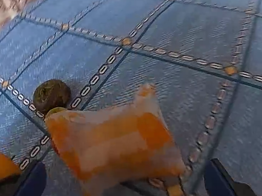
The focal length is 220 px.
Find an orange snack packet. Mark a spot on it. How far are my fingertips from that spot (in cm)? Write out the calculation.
Where the fingertips would meet: at (124, 162), depth ≈ 12.9 cm
Orange snack packet: at (117, 143), depth ≈ 13.0 cm
Ahead = object depth - fingertip depth = 13.0 - 12.9 = 0.1 cm
Right of the fingertips ≈ -0.4 cm
Down from the fingertips ≈ -1.2 cm
Straight-line distance = √(ahead² + right² + down²) = √(0.1² + (-0.4)² + (-1.2)²) = 1.3 cm
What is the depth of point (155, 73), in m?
0.22
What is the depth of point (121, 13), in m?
0.32
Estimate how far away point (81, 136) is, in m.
0.14
